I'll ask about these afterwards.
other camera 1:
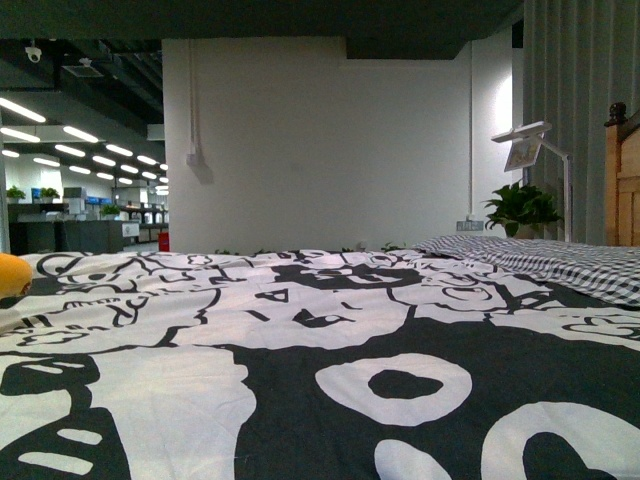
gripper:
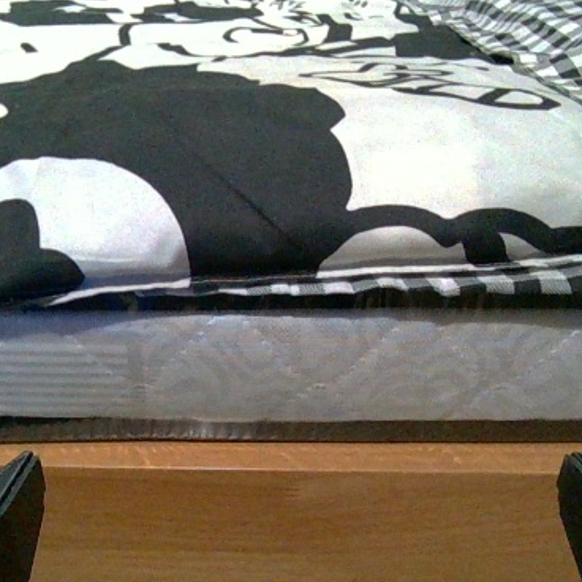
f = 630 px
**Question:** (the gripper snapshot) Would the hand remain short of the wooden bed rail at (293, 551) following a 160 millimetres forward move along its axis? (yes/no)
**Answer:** no

